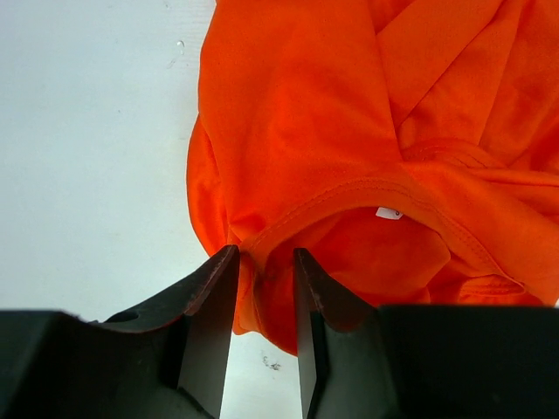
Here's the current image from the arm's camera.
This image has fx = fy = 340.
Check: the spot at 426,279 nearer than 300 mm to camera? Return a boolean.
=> True
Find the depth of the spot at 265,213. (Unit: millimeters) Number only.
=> 205
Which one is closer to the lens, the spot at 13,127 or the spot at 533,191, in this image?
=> spot at 533,191
